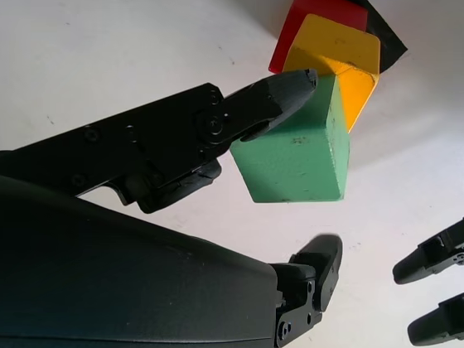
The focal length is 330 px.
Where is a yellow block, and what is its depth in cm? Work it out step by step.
Position in the image: (326, 45)
Edge pixels: (291, 48), (373, 89)
Apparent size = sqrt((373 - 291)^2 + (89 - 48)^2) = 92 px
Physical size: about 4.6 cm
Distance = focal length * physical size / apparent size = 330 * 4.6 / 92 = 16.5 cm
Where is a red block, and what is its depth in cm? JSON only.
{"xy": [313, 0], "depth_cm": 21.0}
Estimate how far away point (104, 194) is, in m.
0.451
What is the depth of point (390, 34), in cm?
23.3
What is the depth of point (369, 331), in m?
0.528
